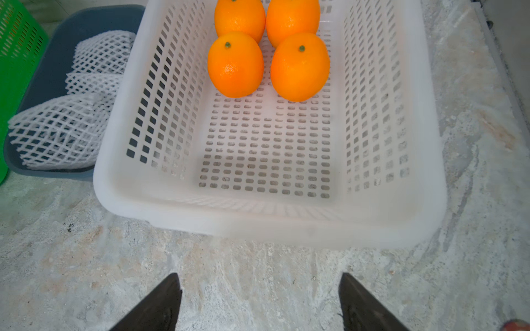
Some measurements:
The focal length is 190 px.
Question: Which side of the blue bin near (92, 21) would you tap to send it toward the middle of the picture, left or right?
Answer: Left.

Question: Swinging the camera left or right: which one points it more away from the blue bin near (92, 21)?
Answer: Right.

